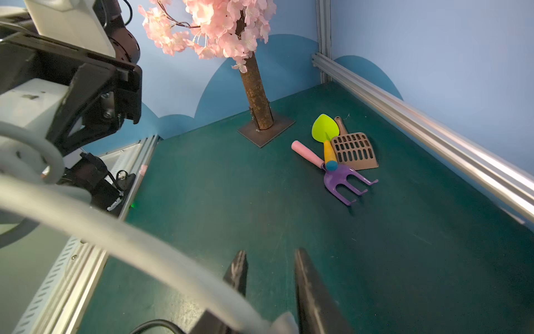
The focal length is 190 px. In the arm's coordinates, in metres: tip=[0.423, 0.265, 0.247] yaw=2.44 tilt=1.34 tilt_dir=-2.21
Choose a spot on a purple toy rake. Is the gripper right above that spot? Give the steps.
Purple toy rake: pixel (334, 176)
Where the gripper would land: below the picture
Error right in the picture ≈ 0.096 m
Error up in the picture ≈ 0.244 m
Picture right, in the arm's axes = (cos(yaw), sin(yaw)) = (cos(2.44), sin(2.44)) = (-0.764, 0.645)
Picture up, in the arm's axes = (-sin(yaw), cos(yaw)) = (-0.645, -0.764)
Move = error right × picture right + error up × picture up = 0.096 × (-0.764, 0.645) + 0.244 × (-0.645, -0.764) = (-0.231, -0.124) m
Target = tip + move = (0.423, 0.265) + (-0.231, -0.124) = (0.192, 0.141) m
Length of the move = √((-0.231)² + (-0.124)²) = 0.262 m
Lined up (within 0.02 m)? 0.262 ≥ 0.02, so no
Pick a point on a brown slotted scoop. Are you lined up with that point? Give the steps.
Brown slotted scoop: pixel (353, 149)
Where the gripper would land: below the picture
Error right in the picture ≈ 0.153 m
Error up in the picture ≈ 0.304 m
Picture right, in the arm's axes = (cos(yaw), sin(yaw)) = (cos(2.44), sin(2.44)) = (-0.764, 0.645)
Picture up, in the arm's axes = (-sin(yaw), cos(yaw)) = (-0.645, -0.764)
Move = error right × picture right + error up × picture up = 0.153 × (-0.764, 0.645) + 0.304 × (-0.645, -0.764) = (-0.313, -0.134) m
Target = tip + move = (0.423, 0.265) + (-0.313, -0.134) = (0.110, 0.131) m
Length of the move = √((-0.313)² + (-0.134)²) = 0.340 m
Lined up (within 0.02 m)? 0.340 ≥ 0.02, so no
